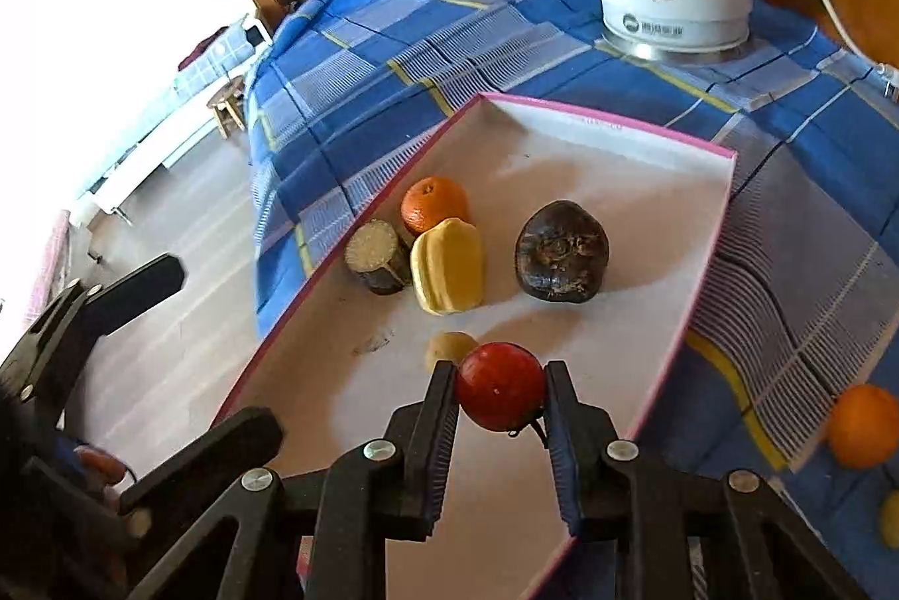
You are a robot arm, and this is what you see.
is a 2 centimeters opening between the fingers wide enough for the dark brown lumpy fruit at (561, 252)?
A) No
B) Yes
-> A
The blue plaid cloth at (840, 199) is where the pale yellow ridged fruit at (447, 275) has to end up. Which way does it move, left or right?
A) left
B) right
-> B
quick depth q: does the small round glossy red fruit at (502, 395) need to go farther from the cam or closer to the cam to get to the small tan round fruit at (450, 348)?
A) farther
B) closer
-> A
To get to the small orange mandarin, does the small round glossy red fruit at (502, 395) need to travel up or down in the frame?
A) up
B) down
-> A
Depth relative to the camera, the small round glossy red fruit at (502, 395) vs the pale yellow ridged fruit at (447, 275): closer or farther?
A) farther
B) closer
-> B
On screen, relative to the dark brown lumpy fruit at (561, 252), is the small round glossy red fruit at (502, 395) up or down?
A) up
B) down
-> B
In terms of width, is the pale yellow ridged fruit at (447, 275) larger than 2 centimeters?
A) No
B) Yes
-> B
